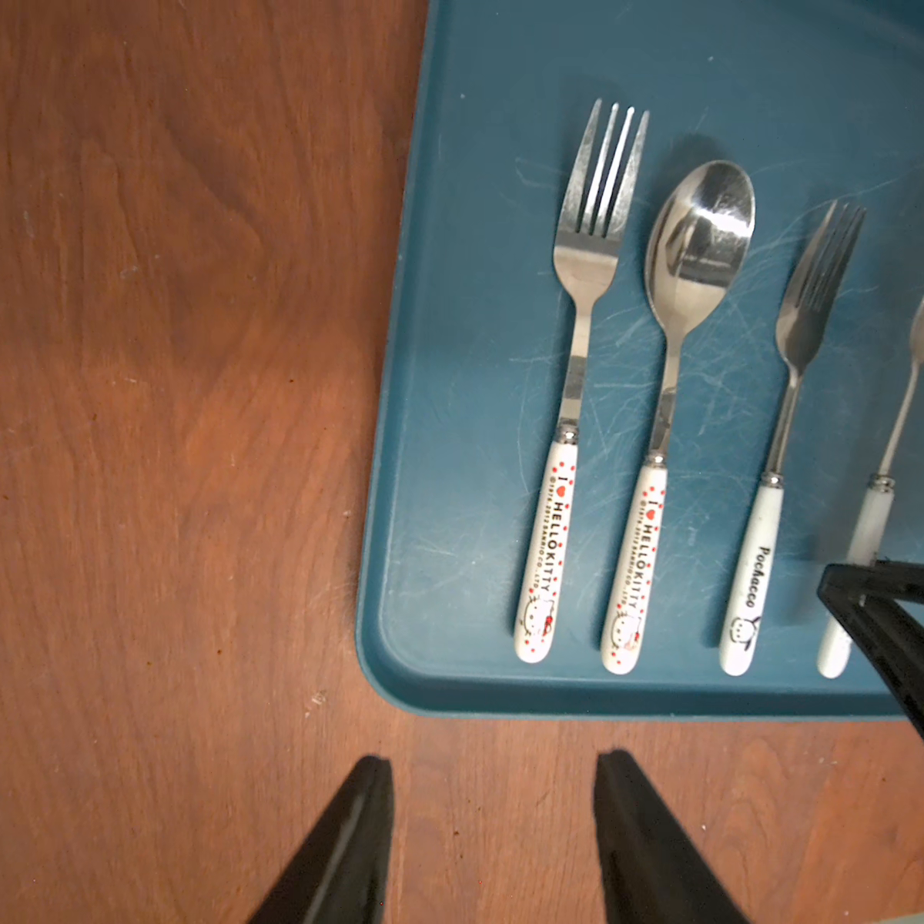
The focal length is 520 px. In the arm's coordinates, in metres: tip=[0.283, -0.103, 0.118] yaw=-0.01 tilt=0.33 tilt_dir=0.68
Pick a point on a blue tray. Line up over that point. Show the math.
Blue tray: at (892, 104)
Where the gripper would land: (432, 539)
Offset right in the image ≈ 0.177 m
Offset up in the image ≈ 0.145 m
Image right, in the arm's axes = (cos(yaw), sin(yaw)) = (cos(-0.01), sin(-0.01)) = (1.000, -0.010)
Image up, in the arm's axes = (-sin(yaw), cos(yaw)) = (0.010, 1.000)
Move = offset right × image right + offset up × image up = 0.177 × (1.000, -0.010) + 0.145 × (0.010, 1.000) = (0.178, 0.143) m
Goal = tip + move = (0.283, -0.103) + (0.178, 0.143) = (0.461, 0.040) m
Distance to move = √(0.178² + 0.143²) = 0.228 m
Already lined up (within 0.02 m)? 0.228 ≥ 0.02, so no
